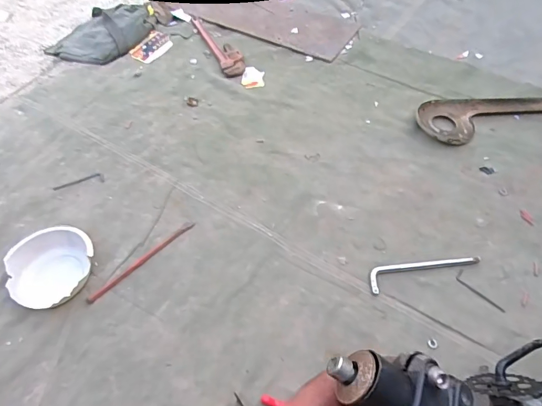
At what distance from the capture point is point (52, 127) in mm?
1081

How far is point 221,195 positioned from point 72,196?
0.371 metres

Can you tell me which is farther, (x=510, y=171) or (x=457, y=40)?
(x=457, y=40)

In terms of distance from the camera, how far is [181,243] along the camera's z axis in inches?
35.01

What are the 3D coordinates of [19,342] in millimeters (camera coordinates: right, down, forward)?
(-497, 276, 765)

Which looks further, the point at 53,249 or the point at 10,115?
the point at 10,115

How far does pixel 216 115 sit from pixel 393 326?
728 mm

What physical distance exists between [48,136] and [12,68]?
373 mm

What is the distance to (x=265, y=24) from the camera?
1372mm

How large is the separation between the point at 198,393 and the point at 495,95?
3.767 ft

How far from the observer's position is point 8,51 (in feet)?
4.217

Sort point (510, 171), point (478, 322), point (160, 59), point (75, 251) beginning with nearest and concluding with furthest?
point (478, 322) < point (75, 251) < point (510, 171) < point (160, 59)

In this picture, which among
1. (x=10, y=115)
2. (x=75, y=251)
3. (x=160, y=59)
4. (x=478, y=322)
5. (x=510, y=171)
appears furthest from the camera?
(x=160, y=59)

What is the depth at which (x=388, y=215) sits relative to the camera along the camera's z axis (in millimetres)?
920

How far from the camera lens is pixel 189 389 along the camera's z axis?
2.346ft

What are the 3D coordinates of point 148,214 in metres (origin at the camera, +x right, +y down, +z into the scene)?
(-0.295, 0.029, 0.936)

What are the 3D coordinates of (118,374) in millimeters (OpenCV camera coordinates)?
(-287, 322, 727)

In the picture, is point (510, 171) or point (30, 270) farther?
point (510, 171)

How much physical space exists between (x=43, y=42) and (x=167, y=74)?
48.4 cm

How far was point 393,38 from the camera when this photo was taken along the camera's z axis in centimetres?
132.0

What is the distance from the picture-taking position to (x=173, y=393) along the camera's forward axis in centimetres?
71.0

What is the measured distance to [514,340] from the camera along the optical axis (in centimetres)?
74.0

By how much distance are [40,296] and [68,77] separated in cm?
73.6
